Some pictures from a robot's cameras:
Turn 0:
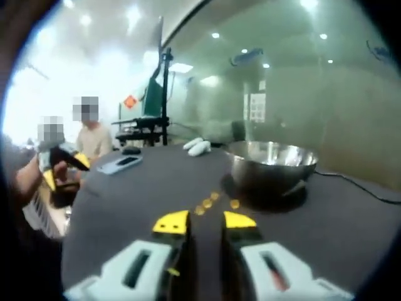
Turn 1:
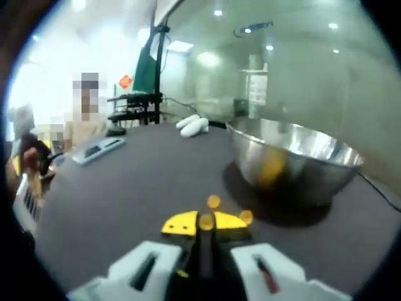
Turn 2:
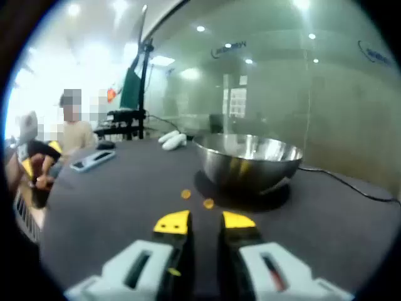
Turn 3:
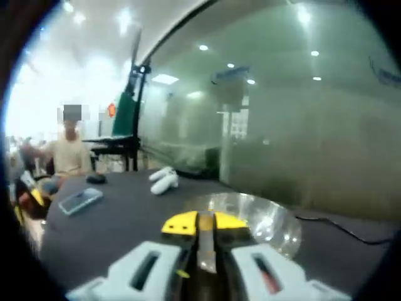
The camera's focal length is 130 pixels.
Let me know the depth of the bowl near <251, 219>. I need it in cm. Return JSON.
{"answer_cm": 21.6}
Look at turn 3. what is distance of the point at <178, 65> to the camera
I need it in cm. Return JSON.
{"answer_cm": 89.3}
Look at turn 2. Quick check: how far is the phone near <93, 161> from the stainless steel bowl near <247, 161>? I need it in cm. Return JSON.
{"answer_cm": 41.1}
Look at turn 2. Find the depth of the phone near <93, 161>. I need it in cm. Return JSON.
{"answer_cm": 28.7}
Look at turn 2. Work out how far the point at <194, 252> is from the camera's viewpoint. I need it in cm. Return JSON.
{"answer_cm": 10.8}
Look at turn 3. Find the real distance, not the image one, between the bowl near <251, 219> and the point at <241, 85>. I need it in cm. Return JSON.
{"answer_cm": 51.9}
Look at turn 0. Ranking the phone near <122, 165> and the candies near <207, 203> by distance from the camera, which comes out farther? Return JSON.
{"answer": "phone"}
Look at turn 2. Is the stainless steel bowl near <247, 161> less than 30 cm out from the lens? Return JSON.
{"answer": true}
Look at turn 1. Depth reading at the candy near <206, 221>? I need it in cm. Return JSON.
{"answer_cm": 11.4}
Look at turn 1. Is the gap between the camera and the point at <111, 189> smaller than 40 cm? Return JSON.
{"answer": true}
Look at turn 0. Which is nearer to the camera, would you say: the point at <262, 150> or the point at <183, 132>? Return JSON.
{"answer": "point at <262, 150>"}
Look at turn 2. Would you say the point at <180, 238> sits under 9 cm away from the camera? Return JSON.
{"answer": true}
